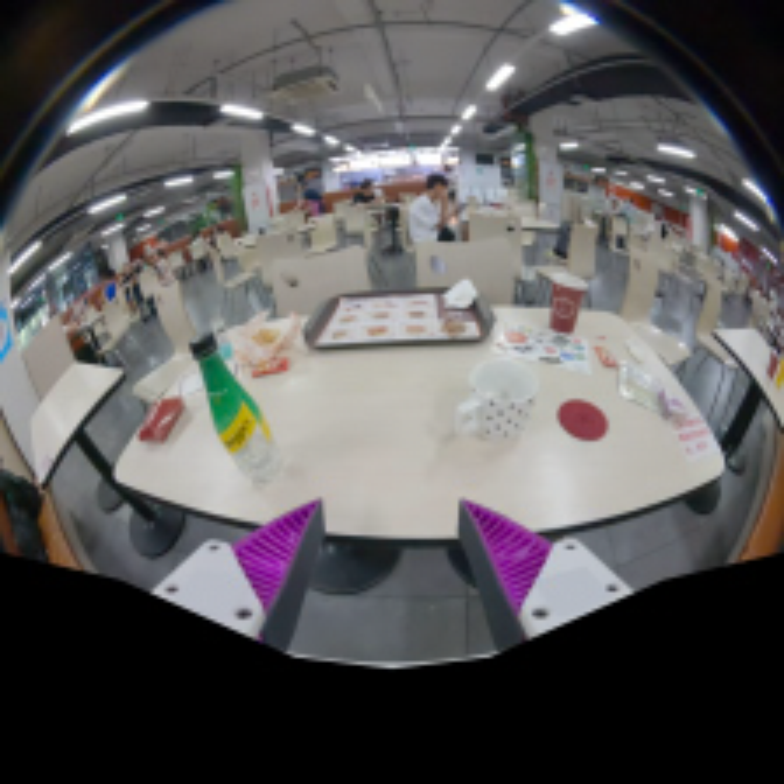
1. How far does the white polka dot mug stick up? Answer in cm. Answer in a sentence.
It stands 8.1 cm high.
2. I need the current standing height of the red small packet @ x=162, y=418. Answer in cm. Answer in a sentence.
It's 4.1 cm tall.
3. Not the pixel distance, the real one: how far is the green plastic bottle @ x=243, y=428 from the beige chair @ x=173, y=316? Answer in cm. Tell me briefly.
Looks like 139.2 cm.
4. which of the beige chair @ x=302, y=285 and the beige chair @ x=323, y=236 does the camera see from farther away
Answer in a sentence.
The beige chair @ x=323, y=236 sits farther back.
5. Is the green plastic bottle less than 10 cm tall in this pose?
No.
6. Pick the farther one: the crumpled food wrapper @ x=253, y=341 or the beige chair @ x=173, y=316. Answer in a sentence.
The beige chair is more distant.
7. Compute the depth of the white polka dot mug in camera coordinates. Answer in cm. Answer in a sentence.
It's roughly 35.0 cm from the lens.
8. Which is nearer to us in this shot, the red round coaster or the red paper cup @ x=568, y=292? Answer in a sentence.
Pretty sure it's the red round coaster.
